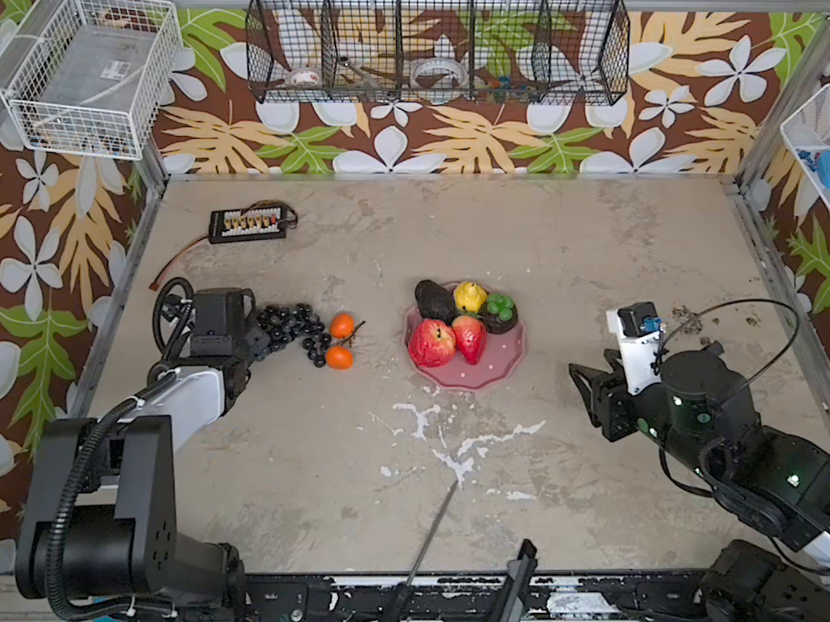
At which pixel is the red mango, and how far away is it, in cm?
(470, 334), 93.5 cm
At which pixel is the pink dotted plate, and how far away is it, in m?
(503, 352), 0.970 m
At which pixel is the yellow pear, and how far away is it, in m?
(471, 297), 0.986 m
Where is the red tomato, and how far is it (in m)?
(430, 342), 0.907 m
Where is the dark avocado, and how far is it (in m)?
(432, 302), 0.974 m
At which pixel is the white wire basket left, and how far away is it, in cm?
(76, 70), 87.1 cm
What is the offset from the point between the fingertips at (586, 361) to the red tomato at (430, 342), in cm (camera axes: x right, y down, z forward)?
-18.9, 0.3, 15.5
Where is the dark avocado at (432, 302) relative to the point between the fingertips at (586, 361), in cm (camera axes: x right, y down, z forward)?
-18.4, -4.9, 22.3
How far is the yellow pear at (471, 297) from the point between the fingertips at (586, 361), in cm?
27.0
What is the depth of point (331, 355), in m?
0.949
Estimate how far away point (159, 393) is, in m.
0.564
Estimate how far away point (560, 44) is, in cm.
100.4
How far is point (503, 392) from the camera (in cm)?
94.5
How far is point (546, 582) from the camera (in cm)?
78.6
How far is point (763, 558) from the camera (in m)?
0.670
